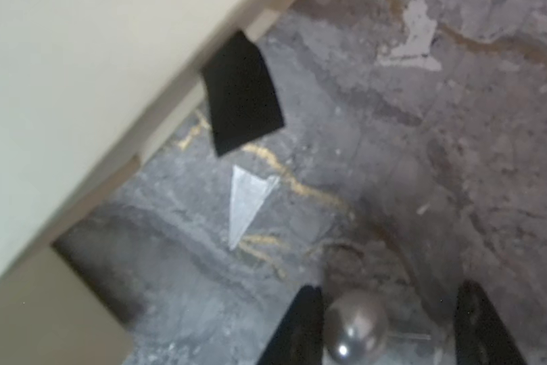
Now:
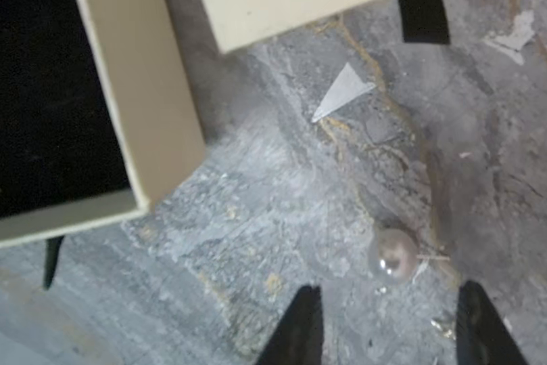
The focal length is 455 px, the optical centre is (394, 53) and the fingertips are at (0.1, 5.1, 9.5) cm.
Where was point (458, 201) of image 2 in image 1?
[442, 265]
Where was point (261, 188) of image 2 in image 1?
[216, 344]
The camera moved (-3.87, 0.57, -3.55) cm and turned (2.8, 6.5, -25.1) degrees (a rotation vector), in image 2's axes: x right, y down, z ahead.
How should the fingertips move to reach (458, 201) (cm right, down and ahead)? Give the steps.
In image 1: (442, 265)
Lens distortion: small
Without the rotation = (442, 265) rotated by (-2.8, -6.5, 25.1) degrees = (290, 283)
Parallax in x = 290 - 458 = -168 px
Pixels from centre = 290 - 394 = -104 px
Depth = (focal length × move right - pixels from centre × move ahead) / parallax = (455 × (-3.87) - (-104) × (-3.55)) / (-168) = (-1760.85 - 369.2) / (-168) = -2130.05 / (-168) = 12.7 cm
Right of the camera ≈ 1.8 cm
Down from the camera ≈ 3.8 cm
From the fingertips = (right, down, depth) - fingertips = (1.8, 3.8, 12.7) - (0.1, 5.1, 9.5) = (1.7, -1.3, 3.2) cm
Is that point where the fingertips would close? no
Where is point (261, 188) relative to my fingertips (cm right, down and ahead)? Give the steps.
In image 1: (216, 344)
Lens distortion: small
Without the rotation = (216, 344) rotated by (-2.8, -6.5, 25.1) degrees = (23, 271)
Parallax in x = 23 - 261 = -238 px
Pixels from centre = 23 - 394 = -371 px
Depth = (focal length × move right - pixels from centre × move ahead) / parallax = (455 × (-3.87) - (-371) × (-3.55)) / (-238) = (-1760.85 - 1317.05) / (-238) = -3077.9 / (-238) = 12.9 cm
Right of the camera ≈ -3.8 cm
Down from the camera ≈ 3.6 cm
From the fingertips = (right, down, depth) - fingertips = (-3.8, 3.6, 12.9) - (0.1, 5.1, 9.5) = (-3.9, -1.5, 3.4) cm
Is that point where the fingertips would close? no
